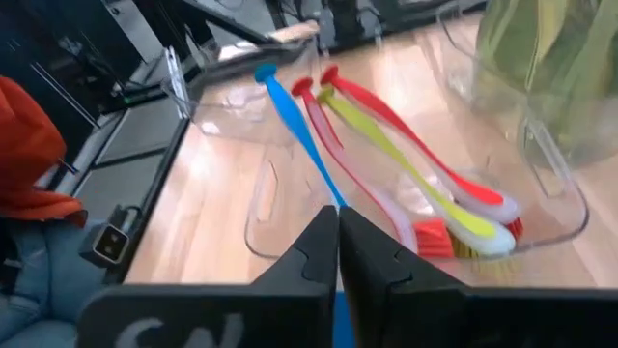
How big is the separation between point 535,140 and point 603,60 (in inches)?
4.01

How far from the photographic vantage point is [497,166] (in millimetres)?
364

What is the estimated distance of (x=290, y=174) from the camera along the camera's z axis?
45.8cm

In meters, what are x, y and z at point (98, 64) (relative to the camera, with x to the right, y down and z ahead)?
(-0.478, -0.245, 0.705)

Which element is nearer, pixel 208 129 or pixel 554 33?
pixel 554 33

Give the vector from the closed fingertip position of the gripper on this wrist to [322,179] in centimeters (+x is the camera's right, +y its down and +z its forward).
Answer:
(0.9, -0.8, 32.5)

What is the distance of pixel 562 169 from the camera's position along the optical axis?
33.4cm

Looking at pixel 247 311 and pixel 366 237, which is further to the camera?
pixel 366 237

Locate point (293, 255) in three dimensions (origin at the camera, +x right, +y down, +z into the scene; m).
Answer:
(-0.003, 0.019, 0.070)

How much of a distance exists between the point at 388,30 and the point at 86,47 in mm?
664

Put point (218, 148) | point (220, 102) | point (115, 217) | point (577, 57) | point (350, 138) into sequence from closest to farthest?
point (577, 57) → point (350, 138) → point (115, 217) → point (218, 148) → point (220, 102)

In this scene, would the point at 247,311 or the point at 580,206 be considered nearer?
the point at 247,311

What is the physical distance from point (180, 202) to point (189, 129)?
7.68 inches

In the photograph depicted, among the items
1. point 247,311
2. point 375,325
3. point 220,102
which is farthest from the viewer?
point 220,102

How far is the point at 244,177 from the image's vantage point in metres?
0.484

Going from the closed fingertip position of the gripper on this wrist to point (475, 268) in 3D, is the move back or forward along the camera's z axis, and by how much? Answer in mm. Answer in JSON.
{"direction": "forward", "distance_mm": 190}

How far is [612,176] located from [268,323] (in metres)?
0.422

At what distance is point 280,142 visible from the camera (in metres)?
0.512

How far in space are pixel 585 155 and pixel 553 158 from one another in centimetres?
2.7

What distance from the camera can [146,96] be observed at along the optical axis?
76.4 centimetres

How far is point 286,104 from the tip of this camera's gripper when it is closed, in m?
0.265

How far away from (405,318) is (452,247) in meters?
0.279

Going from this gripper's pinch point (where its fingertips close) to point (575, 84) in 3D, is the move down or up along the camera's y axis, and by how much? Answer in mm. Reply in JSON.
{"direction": "up", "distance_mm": 97}

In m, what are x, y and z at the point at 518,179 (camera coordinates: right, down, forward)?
(0.235, 0.008, 0.346)

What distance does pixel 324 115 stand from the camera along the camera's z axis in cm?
35.7

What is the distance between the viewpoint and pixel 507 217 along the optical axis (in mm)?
288

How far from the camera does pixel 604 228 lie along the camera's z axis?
288 millimetres
